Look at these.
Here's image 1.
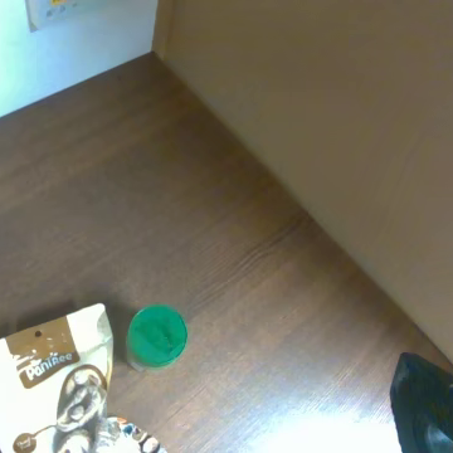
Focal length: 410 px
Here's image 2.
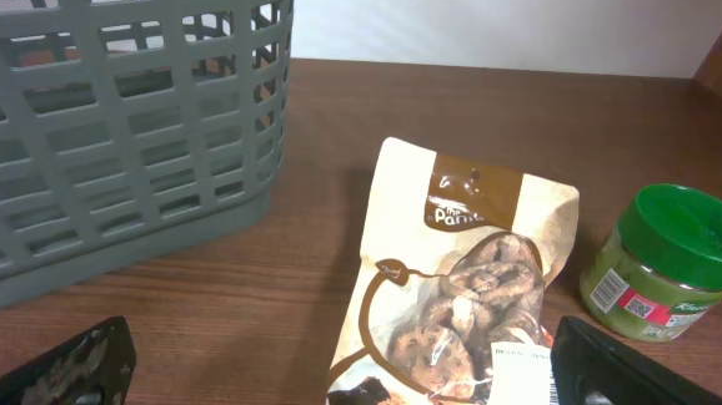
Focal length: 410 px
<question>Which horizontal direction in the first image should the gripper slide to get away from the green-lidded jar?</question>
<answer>right</answer>
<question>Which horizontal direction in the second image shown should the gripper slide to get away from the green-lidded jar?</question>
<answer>left</answer>
